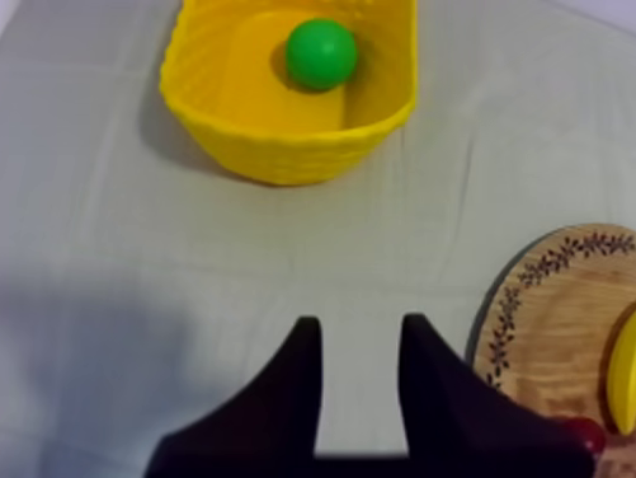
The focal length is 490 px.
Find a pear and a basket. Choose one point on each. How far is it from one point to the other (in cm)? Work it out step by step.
Pear: at (320, 54), depth ≈ 41.5 cm
Basket: at (272, 145), depth ≈ 34.1 cm
Offset across the image ≈ 10.3 cm
Depth offset = 41.5 - 34.1 = 7.4 cm
Distance = sqrt(offset across the image^2 + depth offset^2) = sqrt(10.3^2 + 7.4^2) = 12.7 cm
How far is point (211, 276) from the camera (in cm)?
41.8
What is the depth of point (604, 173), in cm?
51.4
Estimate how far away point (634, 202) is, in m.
0.509
